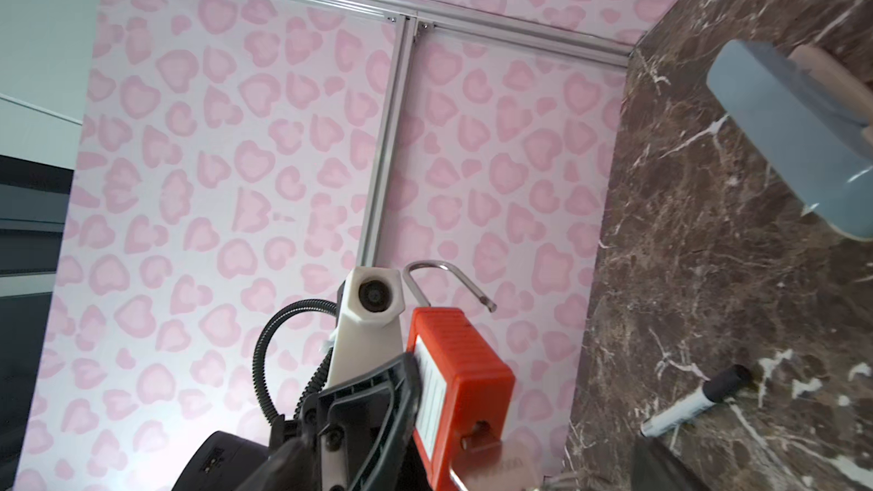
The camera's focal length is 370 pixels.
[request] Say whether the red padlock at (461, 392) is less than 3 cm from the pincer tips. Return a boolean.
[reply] True
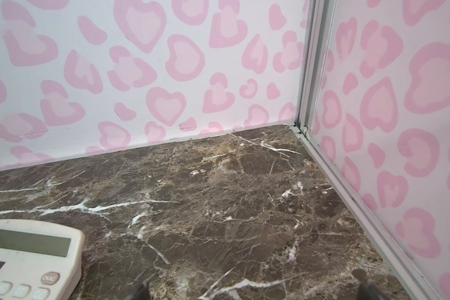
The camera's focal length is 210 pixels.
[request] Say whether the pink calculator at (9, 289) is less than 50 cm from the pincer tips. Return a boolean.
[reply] True
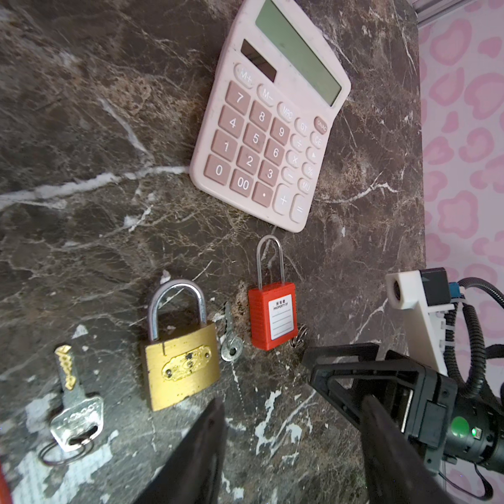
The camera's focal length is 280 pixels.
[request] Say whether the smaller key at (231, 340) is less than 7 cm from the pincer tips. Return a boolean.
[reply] False
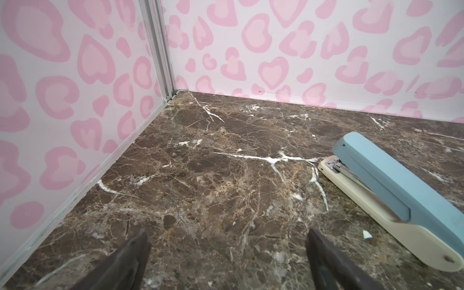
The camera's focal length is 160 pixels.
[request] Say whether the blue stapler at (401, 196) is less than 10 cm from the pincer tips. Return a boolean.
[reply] False
